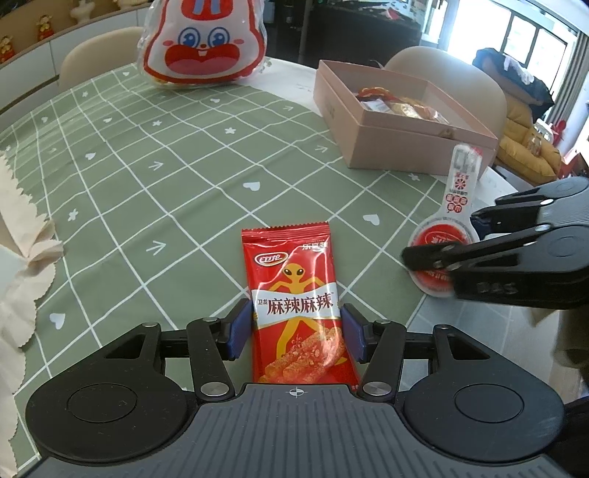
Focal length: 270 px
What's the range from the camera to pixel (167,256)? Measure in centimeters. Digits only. 18.3
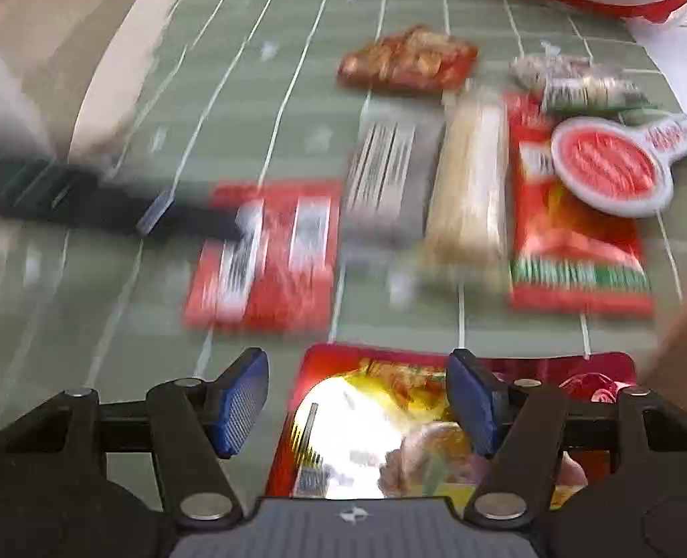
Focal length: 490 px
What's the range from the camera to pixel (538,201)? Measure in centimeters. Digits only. 20.7
